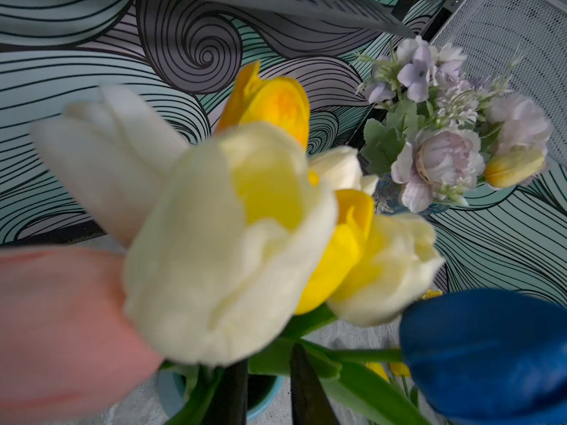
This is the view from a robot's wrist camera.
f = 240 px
(1) camera to the point at x=484, y=296 distance pls
Solution: 0.069 metres
(2) camera to the point at x=451, y=69 distance pls
Solution: 0.248 metres
(3) camera to the point at x=440, y=94 distance pls
Solution: 0.259 metres
(4) camera to the point at x=71, y=52 distance pls
Solution: 0.218 metres
(5) camera to the point at x=108, y=27 distance pls
Solution: 0.221 metres
